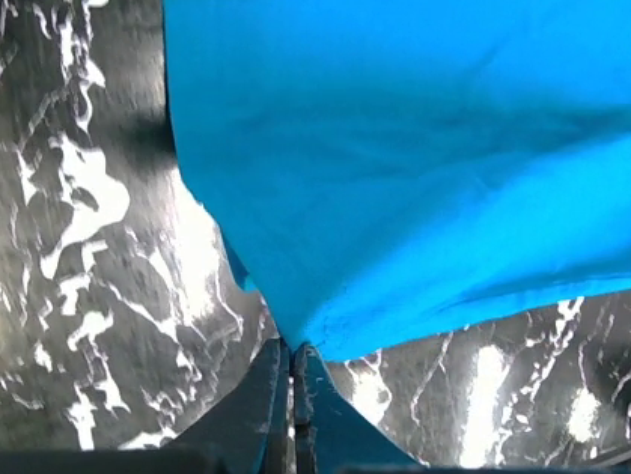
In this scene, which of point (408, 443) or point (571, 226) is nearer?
point (408, 443)

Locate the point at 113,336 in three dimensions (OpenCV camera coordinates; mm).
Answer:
(-93, 46, 264)

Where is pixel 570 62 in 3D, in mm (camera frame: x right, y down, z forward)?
(136, -93, 324)

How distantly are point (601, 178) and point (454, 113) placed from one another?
10.2cm

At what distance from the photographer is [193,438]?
8.3 cm

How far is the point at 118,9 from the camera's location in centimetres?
21.9

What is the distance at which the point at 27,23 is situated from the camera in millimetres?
207

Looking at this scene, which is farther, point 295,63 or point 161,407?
point 161,407

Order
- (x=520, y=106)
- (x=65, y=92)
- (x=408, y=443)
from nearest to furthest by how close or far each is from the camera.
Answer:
(x=408, y=443) → (x=65, y=92) → (x=520, y=106)

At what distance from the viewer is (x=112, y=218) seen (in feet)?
0.804

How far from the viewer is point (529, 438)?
0.450 m

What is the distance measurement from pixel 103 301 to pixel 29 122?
0.268ft

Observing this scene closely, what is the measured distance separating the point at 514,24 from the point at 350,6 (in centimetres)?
9.4

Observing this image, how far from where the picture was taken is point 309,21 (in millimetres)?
251

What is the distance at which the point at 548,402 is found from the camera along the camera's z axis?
44.2cm

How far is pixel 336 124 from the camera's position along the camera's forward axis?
0.894 feet

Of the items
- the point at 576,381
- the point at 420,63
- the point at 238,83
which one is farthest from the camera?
the point at 576,381

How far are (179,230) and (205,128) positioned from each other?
4.7 cm

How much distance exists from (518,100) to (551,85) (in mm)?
23

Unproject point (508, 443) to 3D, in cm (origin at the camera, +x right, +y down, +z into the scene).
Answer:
(14.7, 15.8, 44.1)

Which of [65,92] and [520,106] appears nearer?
[65,92]

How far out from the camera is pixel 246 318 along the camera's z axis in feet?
0.963

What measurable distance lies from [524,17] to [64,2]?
0.215 meters
